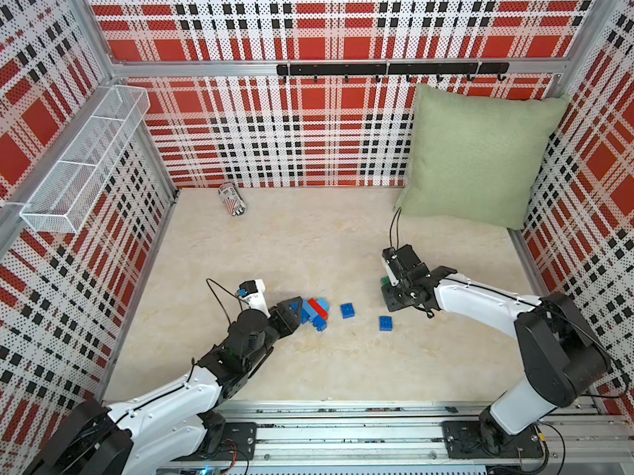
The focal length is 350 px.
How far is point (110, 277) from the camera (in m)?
0.932
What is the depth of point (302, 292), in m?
0.974
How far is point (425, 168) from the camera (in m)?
1.032
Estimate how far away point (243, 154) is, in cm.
117.4
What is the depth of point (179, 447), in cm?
58.6
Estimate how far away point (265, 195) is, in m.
1.259
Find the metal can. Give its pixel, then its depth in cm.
(230, 194), 118.5 cm
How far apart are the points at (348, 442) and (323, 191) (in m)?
0.779
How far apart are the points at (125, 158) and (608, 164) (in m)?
1.259
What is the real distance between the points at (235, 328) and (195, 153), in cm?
72.8
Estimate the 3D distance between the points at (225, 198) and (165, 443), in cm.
77.3
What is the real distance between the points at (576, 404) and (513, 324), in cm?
54.2
